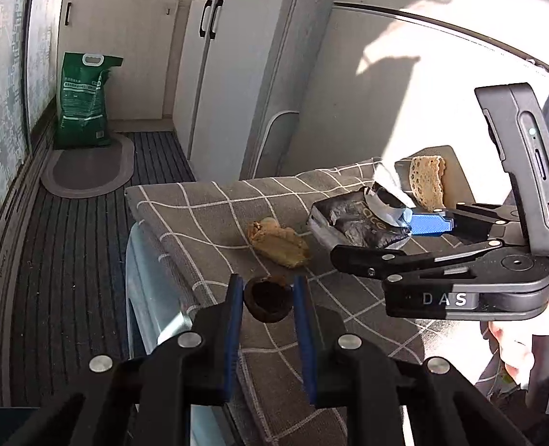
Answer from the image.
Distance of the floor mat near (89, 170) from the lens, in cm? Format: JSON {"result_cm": 95.8}
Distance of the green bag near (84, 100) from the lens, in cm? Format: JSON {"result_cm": 97.5}
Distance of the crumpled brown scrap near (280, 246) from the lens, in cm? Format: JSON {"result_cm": 20.4}
